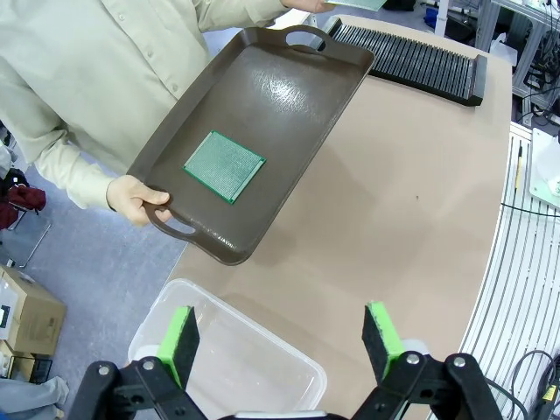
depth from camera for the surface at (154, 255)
Roughly 1.64 m.
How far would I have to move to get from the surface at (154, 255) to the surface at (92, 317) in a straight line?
The distance is about 0.57 m.
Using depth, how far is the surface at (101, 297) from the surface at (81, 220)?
Around 0.59 m.
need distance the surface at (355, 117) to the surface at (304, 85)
Around 0.22 m.
